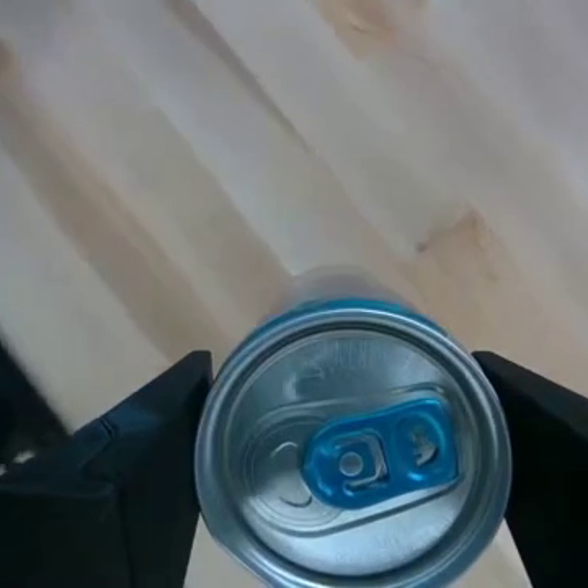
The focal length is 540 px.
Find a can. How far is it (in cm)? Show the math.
Pixel: (353, 456)
Endpoints: (232, 356), (475, 556)
Apparent size = sqrt((475 - 232)**2 + (556 - 356)**2) = 315 px
True size ~ 5.4 cm
Distance from the camera = focal length * true size / apparent size = 540 * 5.4 / 315 = 9.3 cm
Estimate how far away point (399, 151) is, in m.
0.259
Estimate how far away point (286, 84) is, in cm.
26.5
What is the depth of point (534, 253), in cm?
25.3
